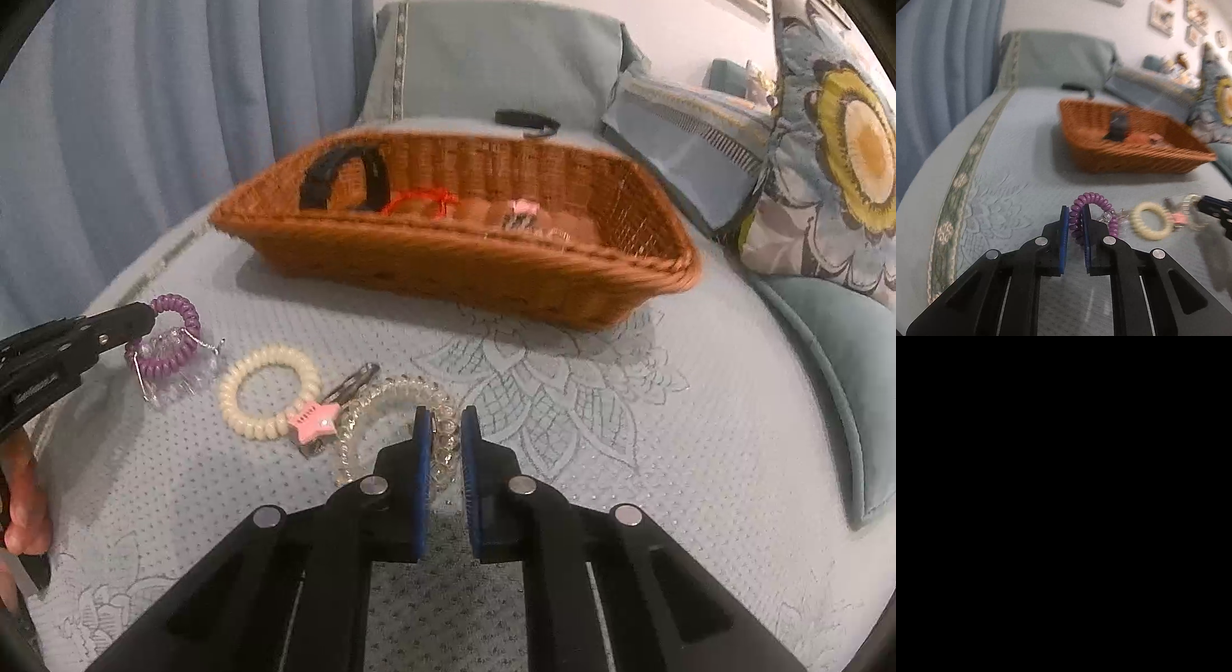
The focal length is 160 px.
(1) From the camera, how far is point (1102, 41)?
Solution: approx. 88.3 cm
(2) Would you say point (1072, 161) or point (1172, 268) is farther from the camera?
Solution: point (1072, 161)
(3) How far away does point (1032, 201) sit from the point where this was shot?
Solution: approx. 17.8 cm
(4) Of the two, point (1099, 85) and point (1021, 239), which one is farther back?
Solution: point (1099, 85)
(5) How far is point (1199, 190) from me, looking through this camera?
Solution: approx. 21.2 cm
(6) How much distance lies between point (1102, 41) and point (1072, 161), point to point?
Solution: approx. 115.4 cm
